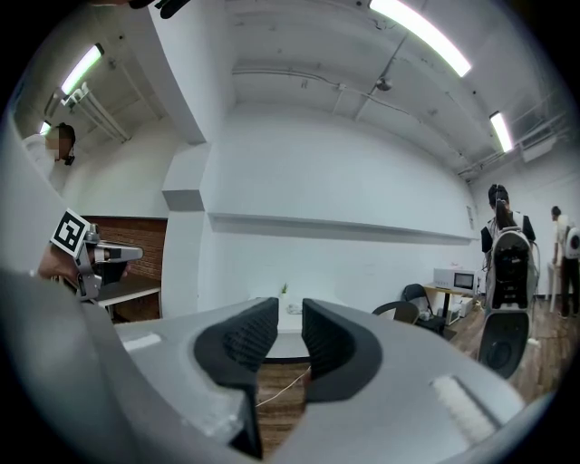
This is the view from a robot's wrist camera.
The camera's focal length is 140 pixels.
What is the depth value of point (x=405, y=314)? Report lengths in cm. 105.2 cm
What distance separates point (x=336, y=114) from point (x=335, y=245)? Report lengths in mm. 1868 mm
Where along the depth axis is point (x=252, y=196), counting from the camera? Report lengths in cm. 120.6 cm
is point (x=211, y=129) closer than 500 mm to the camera no
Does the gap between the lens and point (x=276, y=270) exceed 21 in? yes
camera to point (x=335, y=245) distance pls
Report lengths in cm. 138.8 cm
